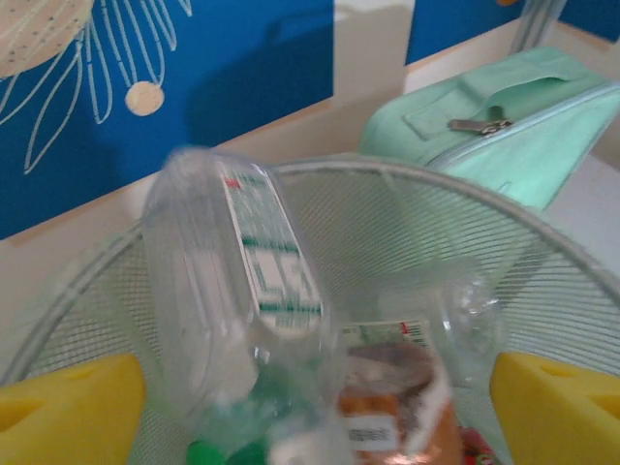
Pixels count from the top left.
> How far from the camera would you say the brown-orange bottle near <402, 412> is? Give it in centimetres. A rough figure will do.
~15 cm
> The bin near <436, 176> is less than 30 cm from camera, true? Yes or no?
Yes
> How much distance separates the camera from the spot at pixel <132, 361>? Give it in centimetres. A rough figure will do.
~9 cm
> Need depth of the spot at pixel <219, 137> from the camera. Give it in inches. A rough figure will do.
~18 in
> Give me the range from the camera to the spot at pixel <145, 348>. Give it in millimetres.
~205 mm
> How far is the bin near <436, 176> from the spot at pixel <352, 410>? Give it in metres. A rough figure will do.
~0.12 m
